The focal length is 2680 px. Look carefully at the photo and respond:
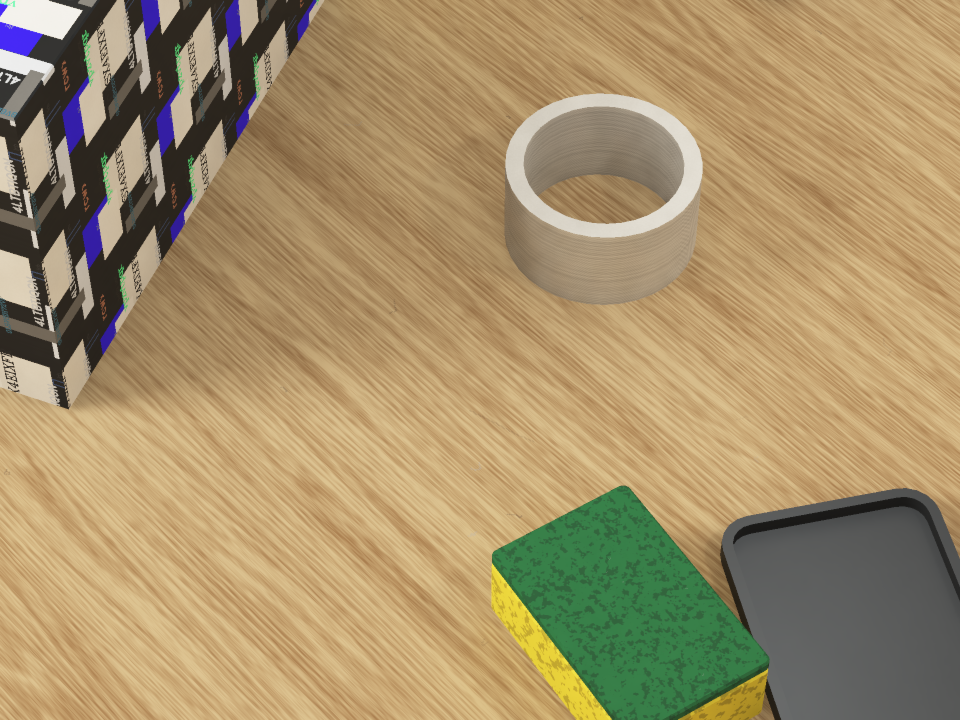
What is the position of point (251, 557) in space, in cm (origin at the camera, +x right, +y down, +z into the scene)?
(-10.1, 8.7, 118.1)

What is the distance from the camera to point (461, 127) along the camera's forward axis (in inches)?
53.04

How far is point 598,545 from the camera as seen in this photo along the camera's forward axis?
44.73 inches

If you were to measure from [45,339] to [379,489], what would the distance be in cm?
16.3

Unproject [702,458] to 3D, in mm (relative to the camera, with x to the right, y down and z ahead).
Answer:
(101, 45, 1216)

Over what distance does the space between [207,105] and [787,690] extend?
15.73 inches

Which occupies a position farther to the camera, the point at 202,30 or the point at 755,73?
the point at 755,73

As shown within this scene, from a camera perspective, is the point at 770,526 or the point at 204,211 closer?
the point at 770,526

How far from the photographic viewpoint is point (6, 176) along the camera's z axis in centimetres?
111.5

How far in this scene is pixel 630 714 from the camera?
108.4 centimetres

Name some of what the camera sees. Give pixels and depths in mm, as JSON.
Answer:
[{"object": "sponge", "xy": [625, 619], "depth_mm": 1113}]

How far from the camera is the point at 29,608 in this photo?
1.164 meters

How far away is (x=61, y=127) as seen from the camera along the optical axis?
113.1 cm

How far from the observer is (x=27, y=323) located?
3.910 ft

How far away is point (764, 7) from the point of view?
140.3cm

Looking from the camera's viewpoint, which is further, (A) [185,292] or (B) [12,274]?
(A) [185,292]

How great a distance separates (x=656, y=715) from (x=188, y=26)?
0.391 meters

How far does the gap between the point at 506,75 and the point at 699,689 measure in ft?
1.320
